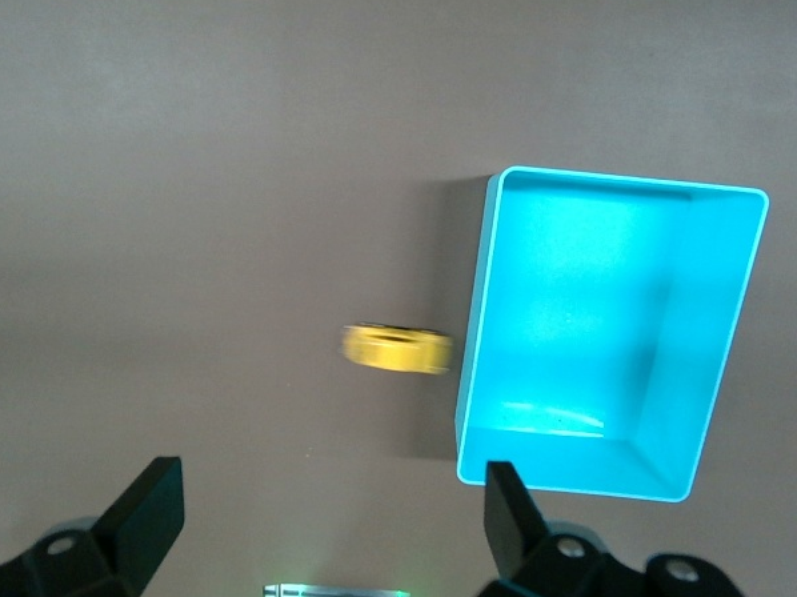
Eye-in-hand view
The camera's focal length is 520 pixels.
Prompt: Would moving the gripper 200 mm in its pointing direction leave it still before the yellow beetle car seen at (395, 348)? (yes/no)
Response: yes

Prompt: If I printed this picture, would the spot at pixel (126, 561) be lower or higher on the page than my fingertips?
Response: lower

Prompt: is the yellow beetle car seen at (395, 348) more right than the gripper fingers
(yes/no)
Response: yes

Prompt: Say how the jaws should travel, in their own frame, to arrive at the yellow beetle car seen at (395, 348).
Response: right 38 mm / down 57 mm / forward 395 mm

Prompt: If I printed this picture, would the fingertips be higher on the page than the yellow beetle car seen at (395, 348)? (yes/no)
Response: no

